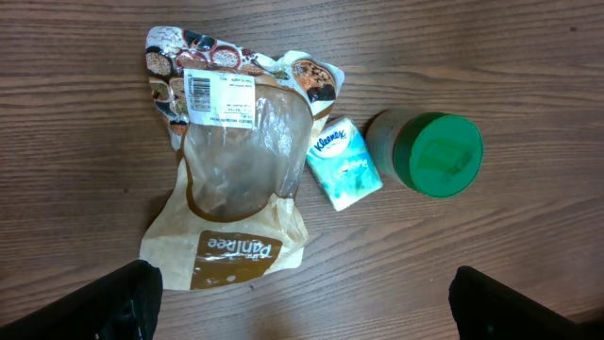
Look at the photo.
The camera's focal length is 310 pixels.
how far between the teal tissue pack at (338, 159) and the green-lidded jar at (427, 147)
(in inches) 3.0
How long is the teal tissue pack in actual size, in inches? 2.9
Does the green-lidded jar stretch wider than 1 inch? yes
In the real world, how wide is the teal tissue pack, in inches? 2.1
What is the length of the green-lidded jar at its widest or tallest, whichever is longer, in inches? 3.7
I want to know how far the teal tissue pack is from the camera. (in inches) 10.8
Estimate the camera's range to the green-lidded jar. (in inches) 9.0
